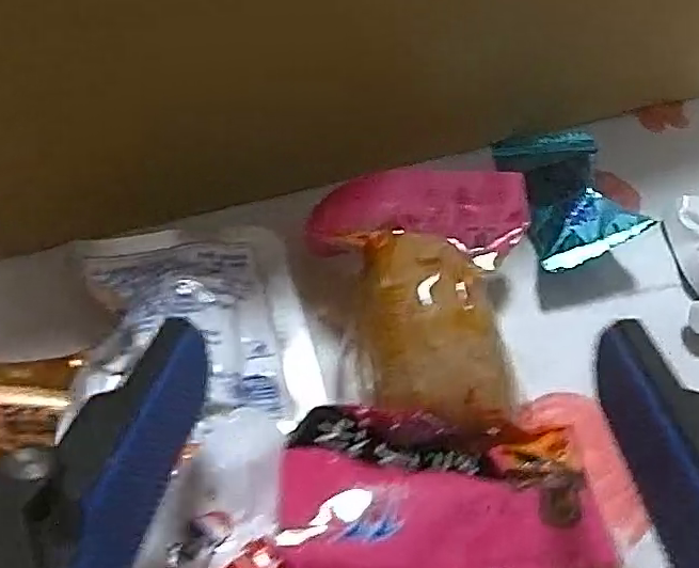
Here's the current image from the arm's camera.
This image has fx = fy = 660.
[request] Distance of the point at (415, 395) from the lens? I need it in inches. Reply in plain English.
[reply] It's about 5.6 inches away.
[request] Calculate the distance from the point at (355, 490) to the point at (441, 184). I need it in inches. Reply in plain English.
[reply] Approximately 3.4 inches.
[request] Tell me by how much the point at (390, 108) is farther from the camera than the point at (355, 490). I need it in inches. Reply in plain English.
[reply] It's 2.6 inches farther away.
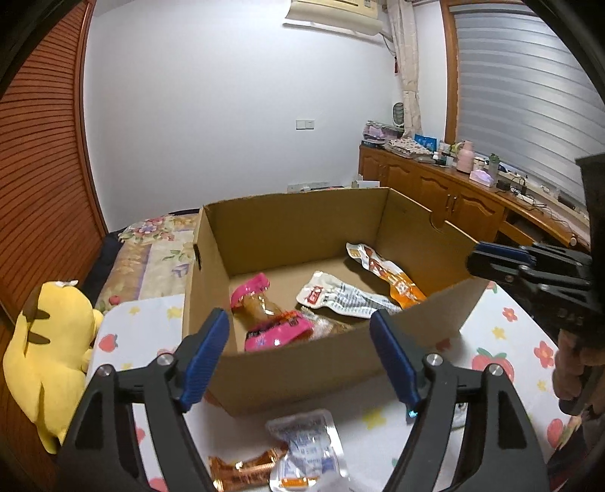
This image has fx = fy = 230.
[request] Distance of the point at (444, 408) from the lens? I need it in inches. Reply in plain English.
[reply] It's about 1.8 inches away.
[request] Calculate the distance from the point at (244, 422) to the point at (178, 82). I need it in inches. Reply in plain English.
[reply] Approximately 81.0 inches.
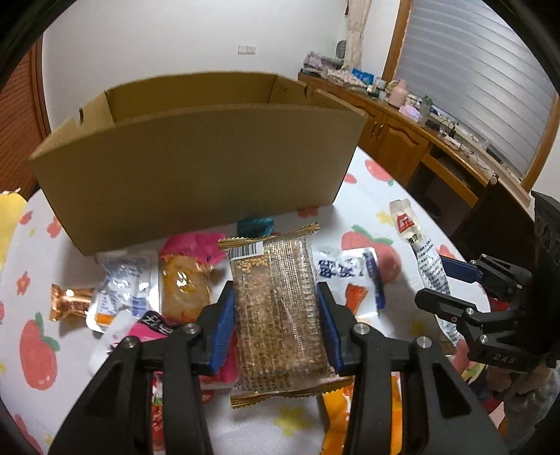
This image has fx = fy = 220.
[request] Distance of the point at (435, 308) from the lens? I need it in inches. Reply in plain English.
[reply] It's about 4.9 inches away.
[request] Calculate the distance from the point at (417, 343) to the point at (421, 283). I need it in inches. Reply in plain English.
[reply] Approximately 7.3 inches.
